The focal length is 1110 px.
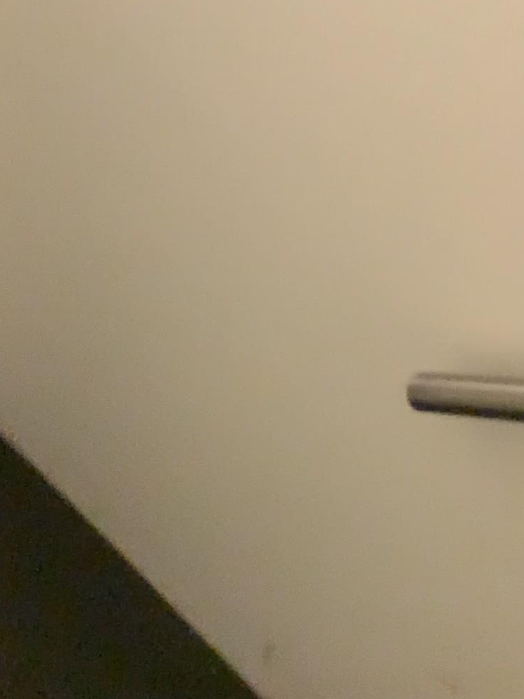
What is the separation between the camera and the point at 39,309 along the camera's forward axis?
2.03 meters

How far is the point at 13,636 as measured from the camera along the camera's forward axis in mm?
2108

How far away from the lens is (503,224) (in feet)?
3.55

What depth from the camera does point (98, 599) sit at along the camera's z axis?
2.18m

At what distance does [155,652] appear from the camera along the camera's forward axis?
2087 millimetres

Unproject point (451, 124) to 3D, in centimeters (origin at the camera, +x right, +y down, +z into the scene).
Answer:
(18, -21, 108)

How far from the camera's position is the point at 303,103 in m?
1.23

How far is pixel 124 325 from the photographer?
70.6 inches

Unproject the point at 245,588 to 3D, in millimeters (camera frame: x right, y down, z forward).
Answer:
(-28, 403, 1851)

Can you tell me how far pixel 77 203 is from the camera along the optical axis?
174cm

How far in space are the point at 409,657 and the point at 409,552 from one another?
0.69 feet

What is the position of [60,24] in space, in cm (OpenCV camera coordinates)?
(-28, -45, 155)

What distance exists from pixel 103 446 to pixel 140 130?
739 millimetres

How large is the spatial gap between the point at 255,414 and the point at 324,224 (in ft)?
1.28

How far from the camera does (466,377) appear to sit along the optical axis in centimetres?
112
